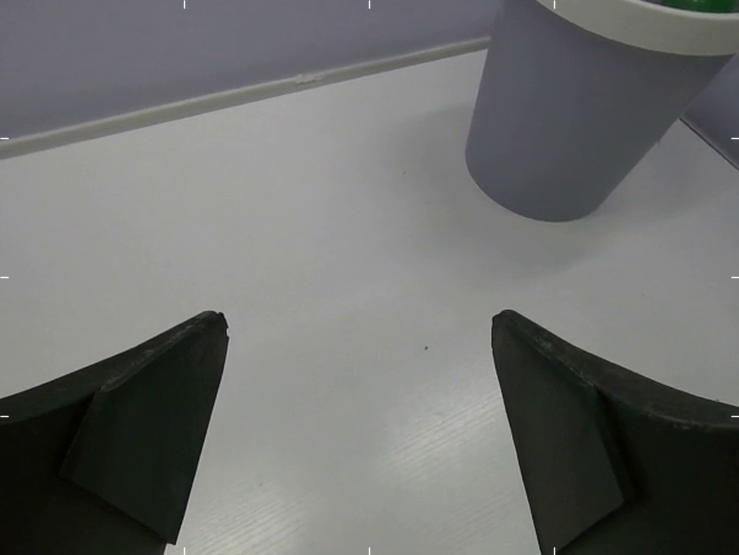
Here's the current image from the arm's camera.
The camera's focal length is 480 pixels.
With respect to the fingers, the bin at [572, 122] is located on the right.
